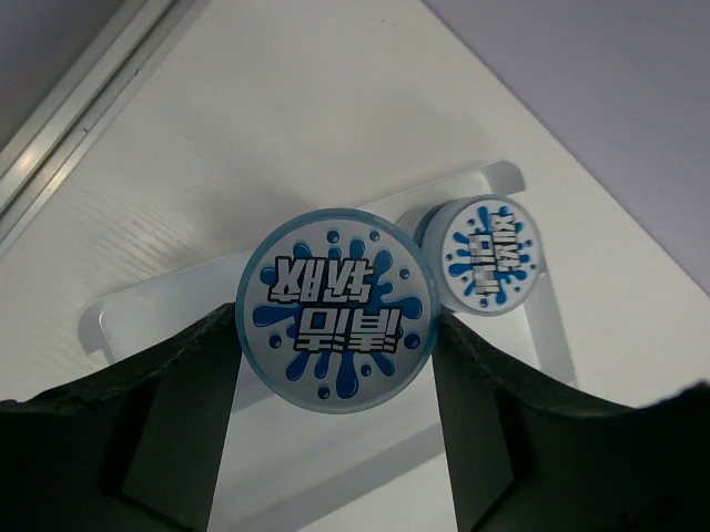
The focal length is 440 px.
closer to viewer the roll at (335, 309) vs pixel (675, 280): the roll at (335, 309)
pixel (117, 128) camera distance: 23.2 cm
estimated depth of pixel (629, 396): 35.7 cm
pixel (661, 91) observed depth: 24.2 cm
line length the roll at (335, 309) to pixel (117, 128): 18.0 cm
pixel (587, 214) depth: 33.4 cm
